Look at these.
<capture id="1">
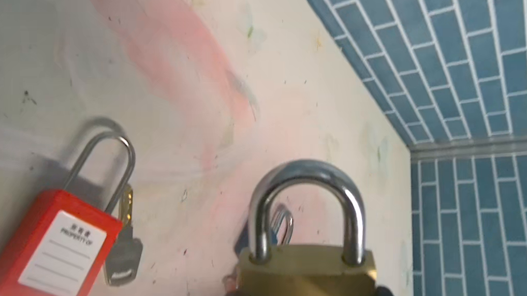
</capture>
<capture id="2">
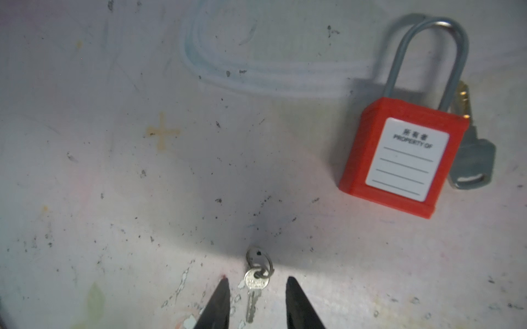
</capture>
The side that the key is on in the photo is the right.
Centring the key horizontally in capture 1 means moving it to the right.
